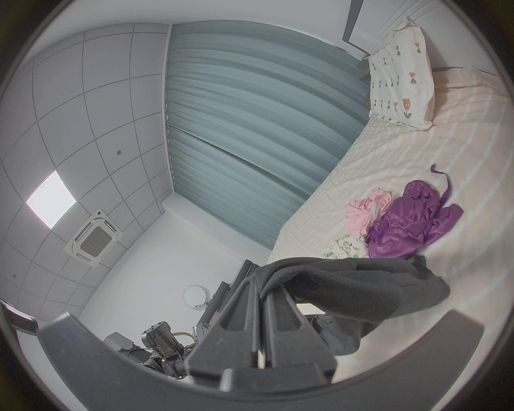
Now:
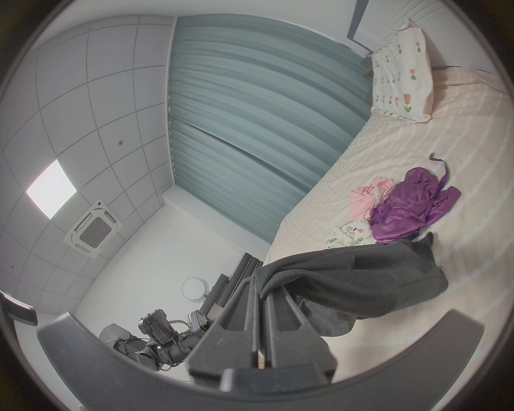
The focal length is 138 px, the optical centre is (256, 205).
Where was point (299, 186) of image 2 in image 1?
[298, 192]
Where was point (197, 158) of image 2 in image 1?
[195, 166]
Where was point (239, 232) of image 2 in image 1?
[239, 239]
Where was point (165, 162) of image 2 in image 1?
[164, 170]
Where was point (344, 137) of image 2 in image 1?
[342, 142]
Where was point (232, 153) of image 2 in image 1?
[230, 161]
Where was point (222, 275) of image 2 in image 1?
[222, 283]
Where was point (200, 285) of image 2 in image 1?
[201, 293]
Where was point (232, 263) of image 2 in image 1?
[233, 270]
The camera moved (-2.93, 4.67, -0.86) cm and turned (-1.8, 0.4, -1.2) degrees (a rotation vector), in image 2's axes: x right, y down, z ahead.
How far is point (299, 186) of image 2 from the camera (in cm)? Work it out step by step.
Same point in image 1: (298, 192)
Lens distortion: small
Without the rotation = (298, 192) rotated by (1.8, -0.4, 1.2) degrees = (297, 189)
Disparity in y = 189 - 186 = 3 px, too small to triangulate
Depth by eye ~ 181.6 cm
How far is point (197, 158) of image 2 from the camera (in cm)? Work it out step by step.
Same point in image 1: (195, 166)
Lens distortion: small
Without the rotation = (195, 166) rotated by (1.8, -0.4, 1.2) degrees = (194, 160)
Disparity in x = 194 - 197 = -3 px, too small to triangulate
Depth by eye ~ 228.9 cm
